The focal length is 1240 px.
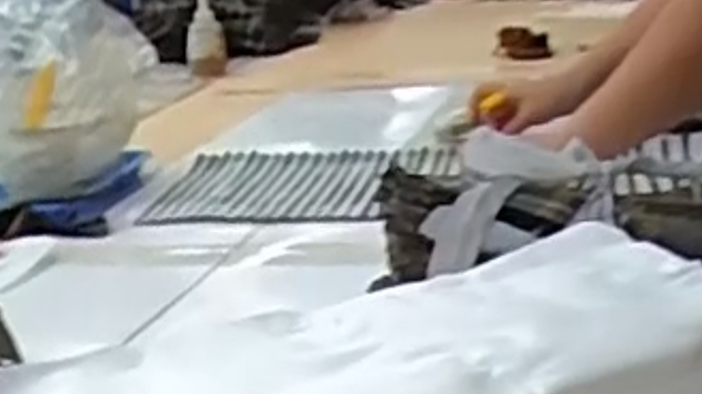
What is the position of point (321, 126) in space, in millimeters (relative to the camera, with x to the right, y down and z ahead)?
(-47, -110, 1954)

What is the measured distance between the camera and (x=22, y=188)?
1320mm

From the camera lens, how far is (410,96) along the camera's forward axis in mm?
2007

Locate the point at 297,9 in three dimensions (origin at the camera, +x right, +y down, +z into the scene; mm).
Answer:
(-124, -430, 2871)

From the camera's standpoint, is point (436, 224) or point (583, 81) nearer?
point (436, 224)

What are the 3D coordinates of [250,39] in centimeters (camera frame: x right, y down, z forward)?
(-19.0, -29.7, 235.2)

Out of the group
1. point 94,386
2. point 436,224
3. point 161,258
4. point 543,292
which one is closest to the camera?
point 94,386

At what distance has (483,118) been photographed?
4.962 feet

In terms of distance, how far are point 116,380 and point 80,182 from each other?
721mm

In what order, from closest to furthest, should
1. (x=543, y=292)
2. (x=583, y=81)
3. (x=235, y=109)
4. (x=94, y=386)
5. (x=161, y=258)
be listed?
(x=94, y=386) → (x=543, y=292) → (x=161, y=258) → (x=583, y=81) → (x=235, y=109)

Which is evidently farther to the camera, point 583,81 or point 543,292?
point 583,81

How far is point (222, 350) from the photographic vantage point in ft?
2.183

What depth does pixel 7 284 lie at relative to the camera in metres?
1.142

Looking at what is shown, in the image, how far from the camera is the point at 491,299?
0.735 meters

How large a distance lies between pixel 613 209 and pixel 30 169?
65.9 cm

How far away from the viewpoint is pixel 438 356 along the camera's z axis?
647 mm

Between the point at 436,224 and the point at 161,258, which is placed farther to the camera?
the point at 161,258

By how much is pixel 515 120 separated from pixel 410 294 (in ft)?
2.506

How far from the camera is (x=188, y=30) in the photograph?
7.120ft

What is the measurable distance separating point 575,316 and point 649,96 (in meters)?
0.496

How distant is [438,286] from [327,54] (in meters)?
1.848

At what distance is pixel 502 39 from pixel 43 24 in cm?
135.4

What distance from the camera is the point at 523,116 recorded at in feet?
4.821
